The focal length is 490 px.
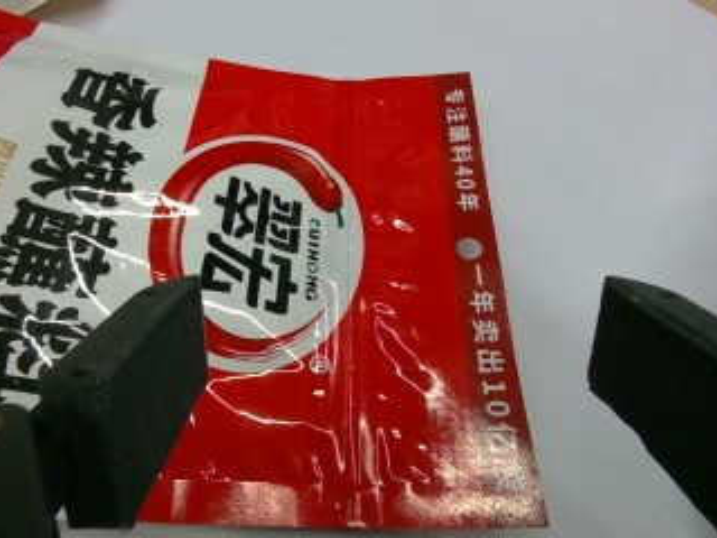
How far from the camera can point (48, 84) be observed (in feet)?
0.488

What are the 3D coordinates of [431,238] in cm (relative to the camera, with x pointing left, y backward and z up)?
(-2.3, -15.3, 1.0)

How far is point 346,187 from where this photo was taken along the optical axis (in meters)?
0.162

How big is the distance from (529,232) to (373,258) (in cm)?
6.5

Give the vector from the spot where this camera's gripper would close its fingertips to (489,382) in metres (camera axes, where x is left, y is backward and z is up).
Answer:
(-0.027, -0.017, -0.024)

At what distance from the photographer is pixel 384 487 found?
0.372 feet

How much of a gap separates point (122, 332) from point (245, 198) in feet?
0.278

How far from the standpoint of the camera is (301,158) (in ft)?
0.539

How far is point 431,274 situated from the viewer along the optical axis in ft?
0.479

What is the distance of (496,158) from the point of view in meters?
0.192

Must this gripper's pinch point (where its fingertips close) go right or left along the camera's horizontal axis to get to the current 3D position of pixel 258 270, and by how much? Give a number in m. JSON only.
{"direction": "left", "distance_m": 0.036}

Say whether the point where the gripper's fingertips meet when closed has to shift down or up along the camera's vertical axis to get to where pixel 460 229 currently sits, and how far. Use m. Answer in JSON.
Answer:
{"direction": "up", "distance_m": 0.019}

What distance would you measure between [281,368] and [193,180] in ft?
0.216

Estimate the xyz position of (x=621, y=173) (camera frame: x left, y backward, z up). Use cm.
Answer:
(-11.1, -20.5, 4.0)

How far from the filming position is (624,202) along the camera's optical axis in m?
0.196

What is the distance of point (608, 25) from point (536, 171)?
141 millimetres

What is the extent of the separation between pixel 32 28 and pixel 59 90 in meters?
0.035

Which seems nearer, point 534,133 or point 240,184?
point 240,184

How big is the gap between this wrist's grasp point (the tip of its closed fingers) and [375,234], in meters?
0.044

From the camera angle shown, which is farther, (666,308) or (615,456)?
(615,456)

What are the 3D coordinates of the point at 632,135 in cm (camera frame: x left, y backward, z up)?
(-12.5, -22.1, 6.1)

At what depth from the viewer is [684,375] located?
0.076m

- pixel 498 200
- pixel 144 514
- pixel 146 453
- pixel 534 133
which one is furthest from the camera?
pixel 534 133

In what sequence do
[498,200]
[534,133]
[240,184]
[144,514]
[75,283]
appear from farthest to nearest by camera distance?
1. [534,133]
2. [498,200]
3. [240,184]
4. [75,283]
5. [144,514]

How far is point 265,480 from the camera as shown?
0.110 metres

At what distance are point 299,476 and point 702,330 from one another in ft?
0.280
